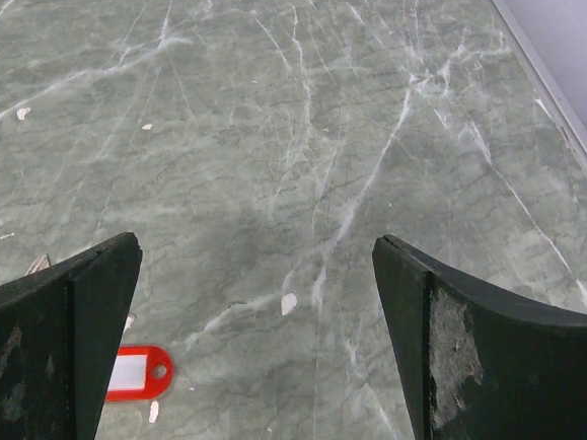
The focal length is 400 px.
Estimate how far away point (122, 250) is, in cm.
13.4
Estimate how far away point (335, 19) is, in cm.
29.9
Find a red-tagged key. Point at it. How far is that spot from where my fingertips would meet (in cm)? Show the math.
Where the fingertips would meet: at (262, 239), depth ≈ 14.9 cm
Red-tagged key: at (143, 371), depth ≈ 17.4 cm
Ahead = object depth − fingertip depth = 17.4 − 14.9 = 2.5 cm
Right of the fingertips ≈ -5.3 cm
Down from the fingertips ≈ 6.1 cm
Distance = √(ahead² + right² + down²) = √(2.5² + (-5.3)² + 6.1²) = 8.5 cm
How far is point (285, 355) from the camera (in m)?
0.184
